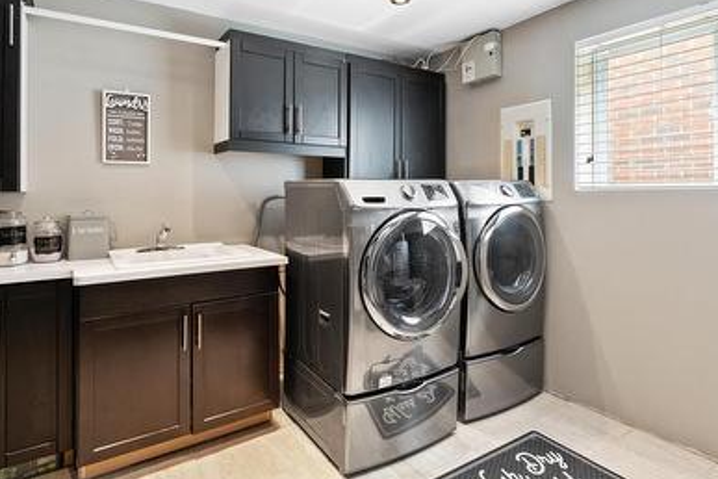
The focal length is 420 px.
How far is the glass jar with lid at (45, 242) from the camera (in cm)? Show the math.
Opposite edges: (46, 216), (46, 262)
Actual size ≈ 23.3 cm
Apparent size = 262 − 216 = 46 px
Depth = focal length × actual size / apparent size = 420 × 23.3 / 46 = 212.7 cm
